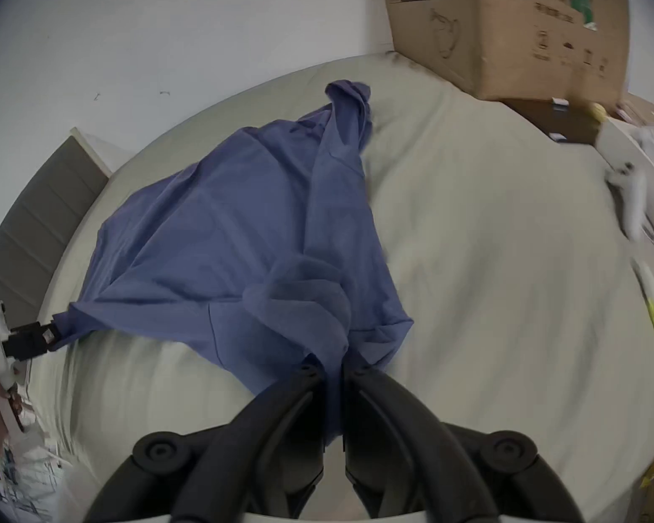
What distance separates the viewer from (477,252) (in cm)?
17.2

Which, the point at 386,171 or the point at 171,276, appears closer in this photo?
the point at 171,276

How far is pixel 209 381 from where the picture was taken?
0.565 ft

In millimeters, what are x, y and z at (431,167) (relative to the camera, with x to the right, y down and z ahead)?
(117, -105, 237)

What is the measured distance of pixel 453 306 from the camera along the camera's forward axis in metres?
0.157

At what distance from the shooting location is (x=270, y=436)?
5.5cm

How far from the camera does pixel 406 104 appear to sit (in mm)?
334

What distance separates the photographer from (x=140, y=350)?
0.203 m

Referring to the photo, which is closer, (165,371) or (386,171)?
(165,371)

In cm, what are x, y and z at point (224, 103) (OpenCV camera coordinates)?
(-37.7, -57.4, 69.5)

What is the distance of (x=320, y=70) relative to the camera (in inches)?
23.82

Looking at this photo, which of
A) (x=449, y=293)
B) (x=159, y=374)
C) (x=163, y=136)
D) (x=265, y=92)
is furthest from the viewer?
(x=163, y=136)

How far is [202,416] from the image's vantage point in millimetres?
156

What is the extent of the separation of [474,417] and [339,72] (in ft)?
2.518

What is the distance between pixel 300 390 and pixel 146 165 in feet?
2.853

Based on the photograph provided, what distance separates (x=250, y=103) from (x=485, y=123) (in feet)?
1.957

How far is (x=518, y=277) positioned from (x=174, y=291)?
1.033ft

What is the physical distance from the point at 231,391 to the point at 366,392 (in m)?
0.141

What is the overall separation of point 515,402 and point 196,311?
26.5cm

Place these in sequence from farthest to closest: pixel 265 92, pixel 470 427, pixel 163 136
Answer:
pixel 163 136 > pixel 265 92 > pixel 470 427

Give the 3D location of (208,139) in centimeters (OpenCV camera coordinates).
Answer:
(-29.2, -29.8, 48.9)

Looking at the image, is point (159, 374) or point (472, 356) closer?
point (472, 356)

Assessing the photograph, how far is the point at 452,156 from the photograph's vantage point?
23.9 cm
